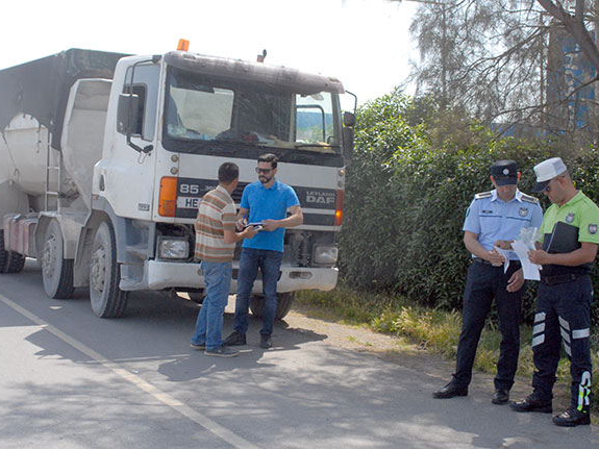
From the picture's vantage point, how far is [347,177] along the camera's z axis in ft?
37.6

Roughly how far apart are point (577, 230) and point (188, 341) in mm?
4152

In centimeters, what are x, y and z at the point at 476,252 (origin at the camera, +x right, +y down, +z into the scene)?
(136, 22, 601)

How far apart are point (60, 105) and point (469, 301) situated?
6182 mm

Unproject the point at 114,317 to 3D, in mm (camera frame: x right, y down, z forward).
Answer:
(-2130, 1065, 8924)

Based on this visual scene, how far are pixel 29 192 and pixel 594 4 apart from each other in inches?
338

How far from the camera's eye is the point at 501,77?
295 inches

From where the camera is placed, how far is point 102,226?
29.6 ft

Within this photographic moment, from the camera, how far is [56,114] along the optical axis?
32.6 ft

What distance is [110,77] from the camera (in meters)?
10.1

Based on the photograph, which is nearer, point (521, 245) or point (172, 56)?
point (521, 245)

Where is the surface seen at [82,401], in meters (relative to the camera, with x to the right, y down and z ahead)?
(-1.55, 1.27, 5.55)

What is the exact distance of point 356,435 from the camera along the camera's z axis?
200 inches

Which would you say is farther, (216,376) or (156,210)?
(156,210)

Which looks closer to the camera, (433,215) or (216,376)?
(216,376)

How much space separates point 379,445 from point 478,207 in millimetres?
2138

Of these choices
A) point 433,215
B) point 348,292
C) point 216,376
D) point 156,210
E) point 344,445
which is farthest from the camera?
point 348,292

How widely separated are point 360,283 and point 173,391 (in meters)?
5.54

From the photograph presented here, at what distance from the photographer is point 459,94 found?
24.7ft

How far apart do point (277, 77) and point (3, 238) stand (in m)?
6.16

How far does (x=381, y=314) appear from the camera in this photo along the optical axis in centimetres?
948

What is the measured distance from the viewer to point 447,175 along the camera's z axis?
928 centimetres

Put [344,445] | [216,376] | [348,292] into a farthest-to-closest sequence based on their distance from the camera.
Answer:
[348,292] → [216,376] → [344,445]
